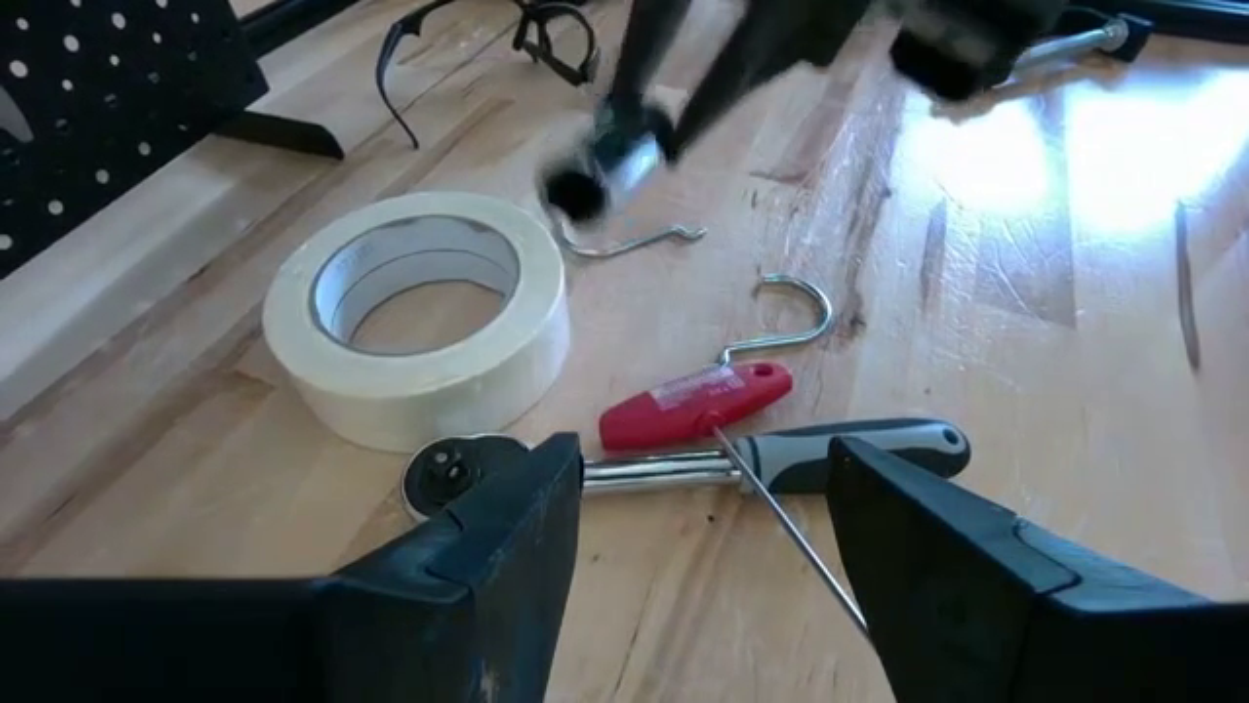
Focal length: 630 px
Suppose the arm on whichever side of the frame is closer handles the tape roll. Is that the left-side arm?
Yes.
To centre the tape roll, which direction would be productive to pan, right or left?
Left.
